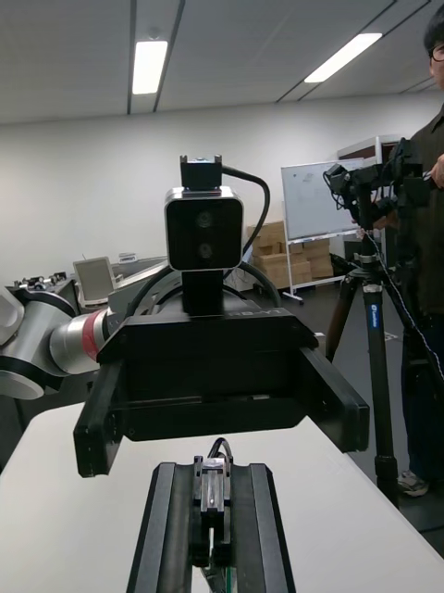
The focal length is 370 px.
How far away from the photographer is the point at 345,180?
950 mm

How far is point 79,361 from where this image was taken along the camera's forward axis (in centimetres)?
44.7

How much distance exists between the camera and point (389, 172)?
831mm

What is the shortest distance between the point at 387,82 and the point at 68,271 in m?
5.13

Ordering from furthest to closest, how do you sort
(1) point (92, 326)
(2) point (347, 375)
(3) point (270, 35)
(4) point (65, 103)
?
(4) point (65, 103)
(3) point (270, 35)
(2) point (347, 375)
(1) point (92, 326)

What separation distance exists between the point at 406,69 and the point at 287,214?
2.49 meters

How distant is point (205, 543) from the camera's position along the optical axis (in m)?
0.08

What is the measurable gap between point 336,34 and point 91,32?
2308mm

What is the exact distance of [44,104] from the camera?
415.3 cm

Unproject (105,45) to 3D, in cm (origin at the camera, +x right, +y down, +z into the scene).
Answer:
(-96.8, -219.5, 313.8)

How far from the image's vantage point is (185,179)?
19.4cm

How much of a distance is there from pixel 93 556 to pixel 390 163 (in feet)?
3.15

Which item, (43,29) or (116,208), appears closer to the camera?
(43,29)

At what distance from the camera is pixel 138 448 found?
831 mm

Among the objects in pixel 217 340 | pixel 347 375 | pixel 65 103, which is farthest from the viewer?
pixel 65 103

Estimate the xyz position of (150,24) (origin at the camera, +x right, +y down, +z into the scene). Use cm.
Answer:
(-53.6, -219.7, 289.6)

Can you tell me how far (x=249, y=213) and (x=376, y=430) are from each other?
452.9 cm

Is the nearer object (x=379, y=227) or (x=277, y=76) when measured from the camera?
(x=379, y=227)

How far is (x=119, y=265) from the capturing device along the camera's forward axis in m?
4.94

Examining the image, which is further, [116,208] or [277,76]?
[116,208]

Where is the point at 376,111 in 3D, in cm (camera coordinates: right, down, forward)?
(242.0, -282.6, 547.9)

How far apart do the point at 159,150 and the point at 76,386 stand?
3.34 meters

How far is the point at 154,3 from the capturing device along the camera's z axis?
2.66 m
